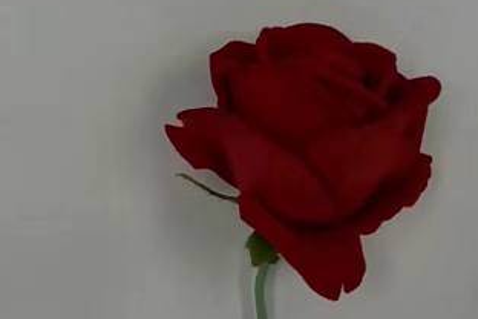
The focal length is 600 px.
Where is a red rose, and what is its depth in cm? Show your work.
Position in the image: (311, 143)
Opposite edges: (210, 70), (406, 206)
Size in pixels = √((406 − 210)² + (206 − 70)²) = 239 px
True size ≈ 8.3 cm
Depth = focal length × true size ÷ size in pixels = 600 × 8.3 ÷ 239 = 20.8 cm
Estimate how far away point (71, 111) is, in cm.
23.7
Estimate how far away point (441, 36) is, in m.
0.237
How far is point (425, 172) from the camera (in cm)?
21.3
